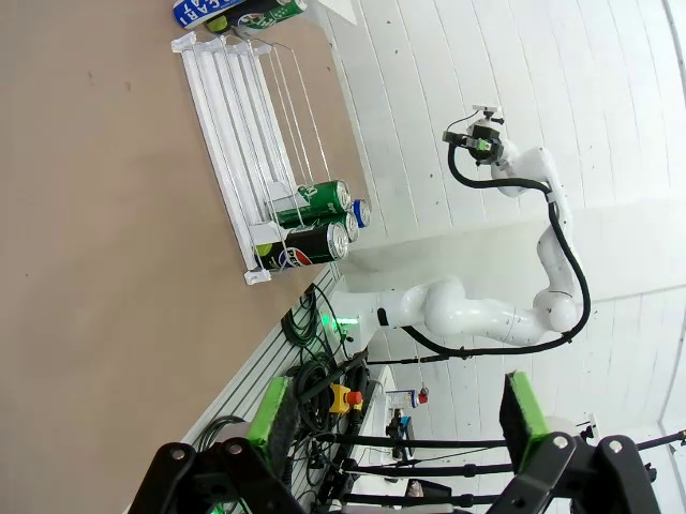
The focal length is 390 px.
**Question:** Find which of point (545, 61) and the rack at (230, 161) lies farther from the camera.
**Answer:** point (545, 61)

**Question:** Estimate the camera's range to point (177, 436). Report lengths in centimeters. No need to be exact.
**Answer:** 40 cm

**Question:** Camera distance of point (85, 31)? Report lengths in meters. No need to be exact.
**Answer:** 0.31 m

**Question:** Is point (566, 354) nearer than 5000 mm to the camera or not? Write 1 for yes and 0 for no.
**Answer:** 1

